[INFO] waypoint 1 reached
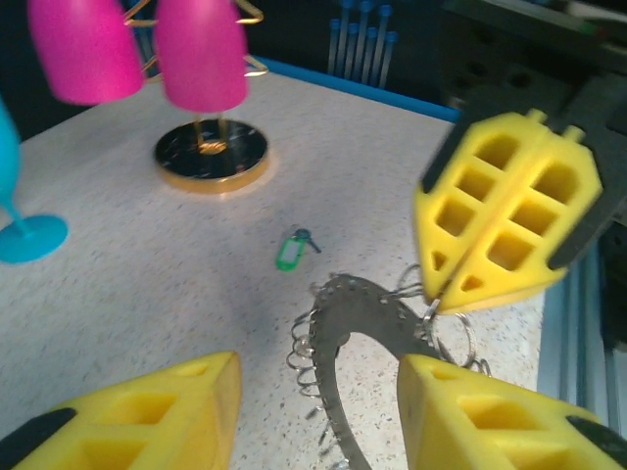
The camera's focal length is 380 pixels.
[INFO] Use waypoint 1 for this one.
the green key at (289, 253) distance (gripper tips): 33 cm
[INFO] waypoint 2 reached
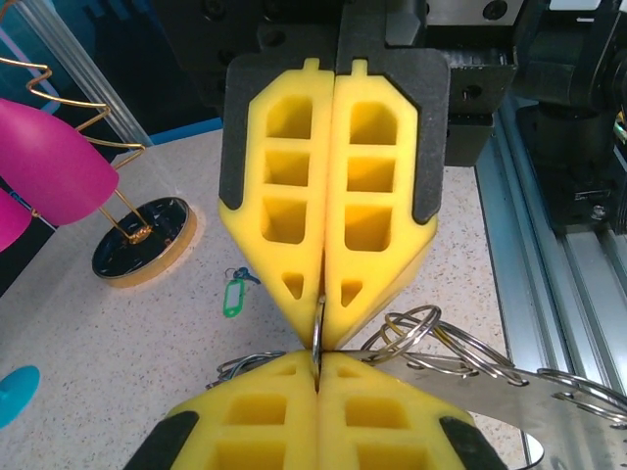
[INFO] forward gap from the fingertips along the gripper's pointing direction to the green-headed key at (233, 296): 28 cm
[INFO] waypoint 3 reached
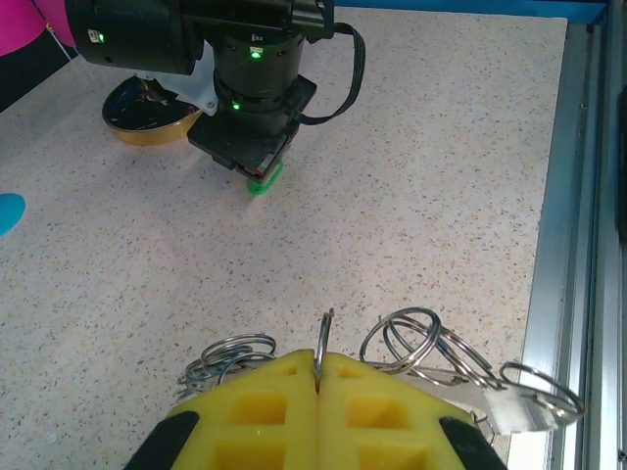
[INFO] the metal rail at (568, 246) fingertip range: 29 cm
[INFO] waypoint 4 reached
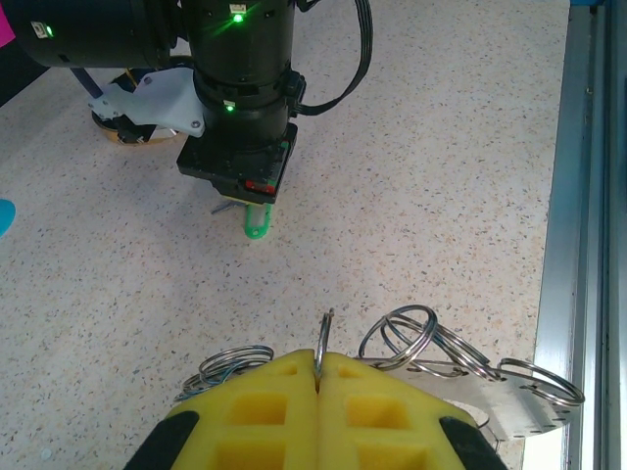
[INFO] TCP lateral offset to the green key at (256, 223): left 6 cm
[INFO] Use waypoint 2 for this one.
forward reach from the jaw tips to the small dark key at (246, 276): 30 cm
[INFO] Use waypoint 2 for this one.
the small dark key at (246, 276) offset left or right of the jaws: left 8 cm
